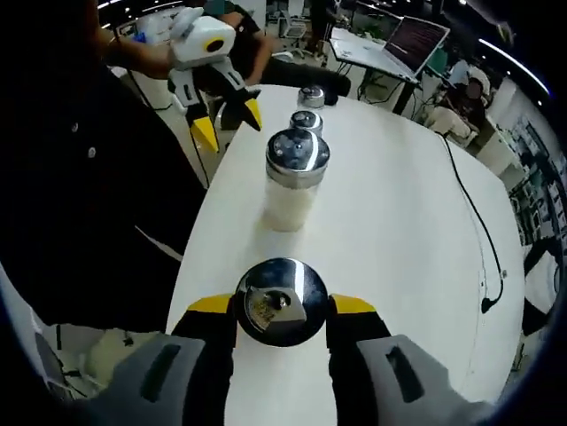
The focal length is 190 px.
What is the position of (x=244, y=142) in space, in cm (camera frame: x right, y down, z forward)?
(-6.7, -12.7, 31.7)

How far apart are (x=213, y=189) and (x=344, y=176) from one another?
0.688 ft

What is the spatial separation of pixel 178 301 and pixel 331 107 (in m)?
0.490

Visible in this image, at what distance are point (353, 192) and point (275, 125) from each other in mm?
199

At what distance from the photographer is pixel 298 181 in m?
0.146

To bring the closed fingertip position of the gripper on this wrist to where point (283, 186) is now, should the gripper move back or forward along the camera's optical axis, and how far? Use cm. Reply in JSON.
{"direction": "forward", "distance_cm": 2.8}

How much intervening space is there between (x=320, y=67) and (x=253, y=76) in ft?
1.475

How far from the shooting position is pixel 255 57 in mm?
630

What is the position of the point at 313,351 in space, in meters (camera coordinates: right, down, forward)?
(0.038, 0.163, 0.174)

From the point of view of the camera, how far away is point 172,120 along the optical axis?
1.487 metres

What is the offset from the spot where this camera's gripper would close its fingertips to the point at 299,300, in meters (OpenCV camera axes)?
(0.000, -0.005, -0.029)

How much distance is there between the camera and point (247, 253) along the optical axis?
0.227 metres

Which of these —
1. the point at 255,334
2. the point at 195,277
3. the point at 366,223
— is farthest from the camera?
the point at 366,223

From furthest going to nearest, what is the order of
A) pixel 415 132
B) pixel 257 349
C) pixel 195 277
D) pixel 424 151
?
pixel 415 132 > pixel 424 151 > pixel 195 277 > pixel 257 349

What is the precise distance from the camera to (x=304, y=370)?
161 mm

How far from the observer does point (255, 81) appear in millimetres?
627

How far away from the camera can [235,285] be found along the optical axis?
0.681 ft

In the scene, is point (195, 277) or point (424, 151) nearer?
point (195, 277)

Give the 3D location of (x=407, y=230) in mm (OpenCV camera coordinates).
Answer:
(207, 29, 252)

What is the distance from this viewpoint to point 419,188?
295 mm

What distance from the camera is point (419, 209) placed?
0.273 metres

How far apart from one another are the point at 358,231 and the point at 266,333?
20.3cm

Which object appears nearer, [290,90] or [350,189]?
[350,189]

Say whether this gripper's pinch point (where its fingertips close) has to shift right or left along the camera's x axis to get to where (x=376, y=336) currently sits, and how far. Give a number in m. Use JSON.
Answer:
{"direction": "right", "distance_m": 0.027}

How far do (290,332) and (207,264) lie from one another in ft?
0.528

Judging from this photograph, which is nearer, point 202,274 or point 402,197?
point 202,274

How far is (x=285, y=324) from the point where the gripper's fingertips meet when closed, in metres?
0.039
